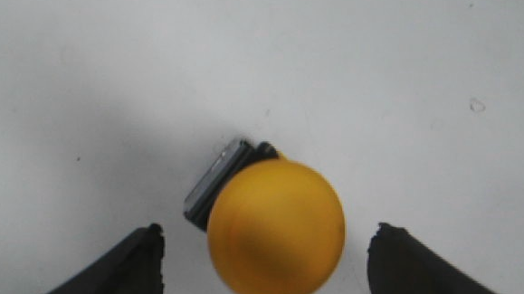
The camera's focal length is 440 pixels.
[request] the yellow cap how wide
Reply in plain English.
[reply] About 39 millimeters across.
